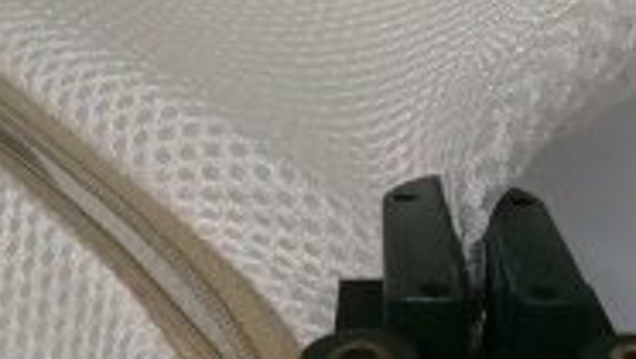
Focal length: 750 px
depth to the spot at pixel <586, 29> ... 11 centimetres
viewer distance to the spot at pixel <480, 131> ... 11 centimetres
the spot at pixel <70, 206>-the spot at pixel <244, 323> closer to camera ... The spot at pixel <244, 323>
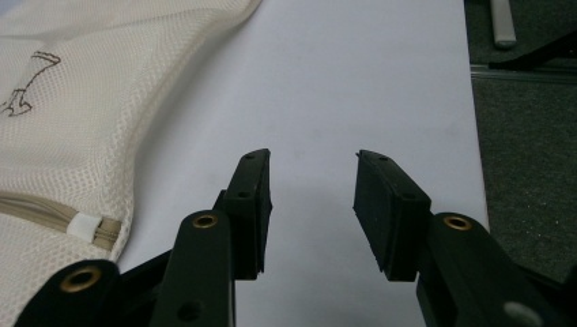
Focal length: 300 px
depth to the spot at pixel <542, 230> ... 79 centimetres
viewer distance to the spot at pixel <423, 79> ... 21 centimetres
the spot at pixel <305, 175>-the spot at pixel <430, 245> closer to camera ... The spot at pixel <430, 245>
